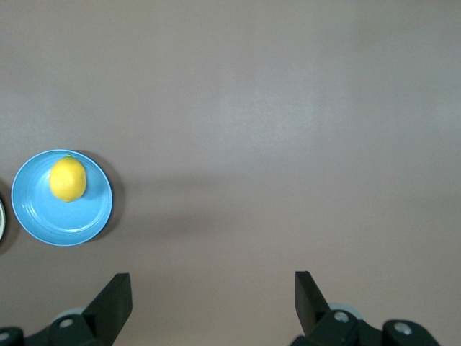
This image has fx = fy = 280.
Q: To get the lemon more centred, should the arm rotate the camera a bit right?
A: No.
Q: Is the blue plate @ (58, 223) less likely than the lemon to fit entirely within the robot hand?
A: Yes.
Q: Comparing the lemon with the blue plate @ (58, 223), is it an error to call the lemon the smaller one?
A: No.
